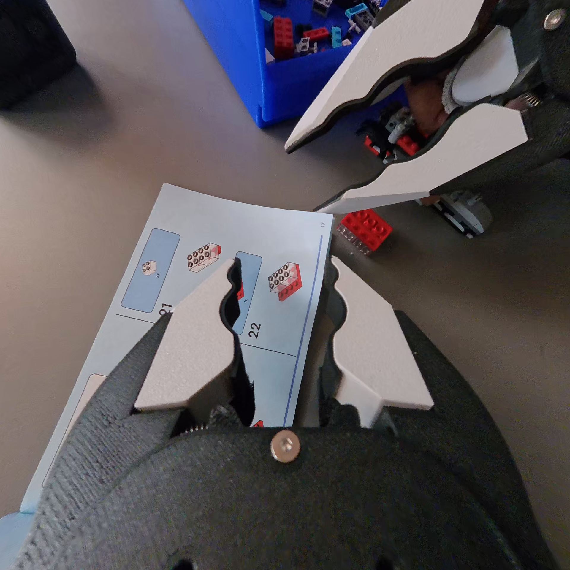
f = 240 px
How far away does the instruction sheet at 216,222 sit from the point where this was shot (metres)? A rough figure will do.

0.17 m.

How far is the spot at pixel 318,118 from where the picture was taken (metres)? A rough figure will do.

0.13 m.

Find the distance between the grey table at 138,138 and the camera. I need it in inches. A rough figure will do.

7 in.

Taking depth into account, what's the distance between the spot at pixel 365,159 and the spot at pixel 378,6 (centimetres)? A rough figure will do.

18 cm.

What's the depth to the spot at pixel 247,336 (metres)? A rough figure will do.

0.15 m.

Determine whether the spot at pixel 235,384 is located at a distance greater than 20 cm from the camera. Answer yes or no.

No.

